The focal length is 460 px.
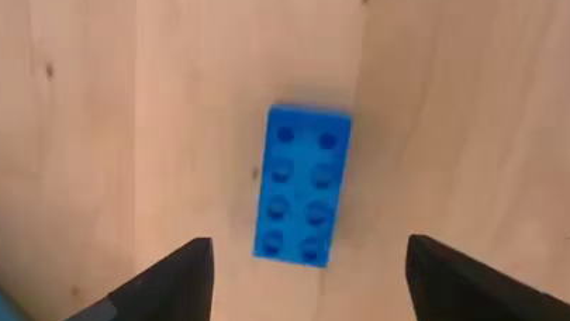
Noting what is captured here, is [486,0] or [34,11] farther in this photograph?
[34,11]

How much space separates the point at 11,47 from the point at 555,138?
0.751ft

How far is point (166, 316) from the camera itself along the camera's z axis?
0.068 metres

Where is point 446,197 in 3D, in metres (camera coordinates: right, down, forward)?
(0.067, 0.016, 0.191)

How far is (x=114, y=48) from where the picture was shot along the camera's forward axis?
192 millimetres

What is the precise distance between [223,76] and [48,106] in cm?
8.2

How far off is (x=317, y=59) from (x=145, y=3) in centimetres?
7.3

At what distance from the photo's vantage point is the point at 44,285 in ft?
0.749

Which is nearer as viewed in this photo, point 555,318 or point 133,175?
point 555,318

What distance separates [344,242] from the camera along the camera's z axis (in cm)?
20.1

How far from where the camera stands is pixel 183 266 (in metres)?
0.084

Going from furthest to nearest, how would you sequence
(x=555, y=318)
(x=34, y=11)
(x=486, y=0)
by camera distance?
(x=34, y=11) → (x=486, y=0) → (x=555, y=318)

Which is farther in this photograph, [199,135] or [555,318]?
[199,135]

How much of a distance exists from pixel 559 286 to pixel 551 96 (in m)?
0.082

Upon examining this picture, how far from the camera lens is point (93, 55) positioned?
0.636ft

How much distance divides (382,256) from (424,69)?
0.082 meters

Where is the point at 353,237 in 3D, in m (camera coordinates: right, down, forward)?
(0.030, 0.034, 0.200)

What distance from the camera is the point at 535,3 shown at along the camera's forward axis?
0.168 meters

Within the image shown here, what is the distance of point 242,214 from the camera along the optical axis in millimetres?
204

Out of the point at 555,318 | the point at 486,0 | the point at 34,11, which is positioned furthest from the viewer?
the point at 34,11

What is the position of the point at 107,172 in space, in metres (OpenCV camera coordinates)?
(-0.082, 0.006, 0.207)

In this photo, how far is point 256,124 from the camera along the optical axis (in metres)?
0.193
